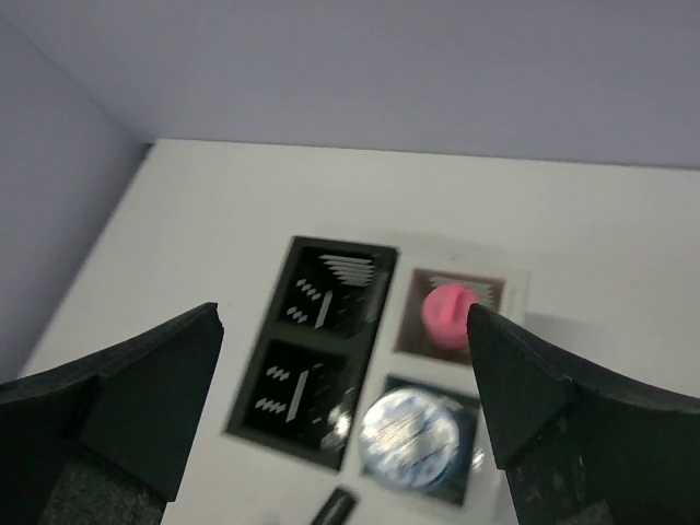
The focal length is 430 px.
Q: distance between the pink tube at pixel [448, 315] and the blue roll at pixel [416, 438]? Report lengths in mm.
Estimated: 87 millimetres.
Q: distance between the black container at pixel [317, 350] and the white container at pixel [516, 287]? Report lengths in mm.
Estimated: 168 millimetres.
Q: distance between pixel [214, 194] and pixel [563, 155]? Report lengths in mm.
Estimated: 497 millimetres.
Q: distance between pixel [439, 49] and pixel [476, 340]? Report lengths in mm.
Estimated: 376 millimetres.
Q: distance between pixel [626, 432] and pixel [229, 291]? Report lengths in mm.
Estimated: 557 millimetres.
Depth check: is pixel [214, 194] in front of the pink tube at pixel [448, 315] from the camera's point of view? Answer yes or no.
No
